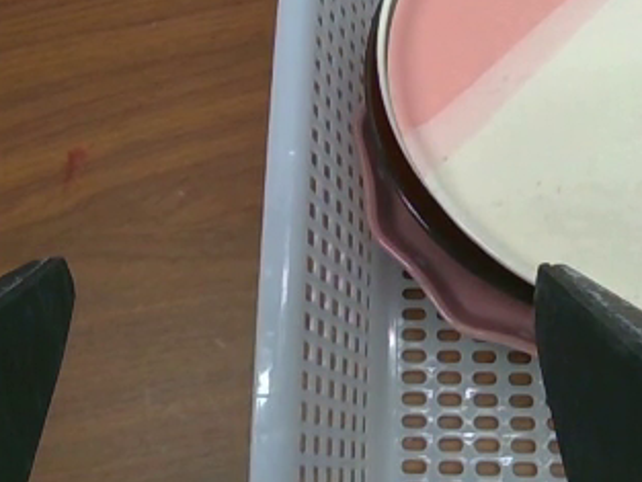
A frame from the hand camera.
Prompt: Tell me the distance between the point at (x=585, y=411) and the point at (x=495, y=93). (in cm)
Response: 19.0 centimetres.

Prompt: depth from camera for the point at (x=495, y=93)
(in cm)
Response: 29.1 centimetres.

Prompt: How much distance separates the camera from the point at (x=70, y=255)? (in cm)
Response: 40.4 centimetres.

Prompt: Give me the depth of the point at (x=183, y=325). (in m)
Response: 0.388 metres.

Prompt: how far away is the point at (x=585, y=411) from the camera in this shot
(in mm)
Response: 121 millimetres.

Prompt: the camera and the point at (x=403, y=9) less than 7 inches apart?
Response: No.

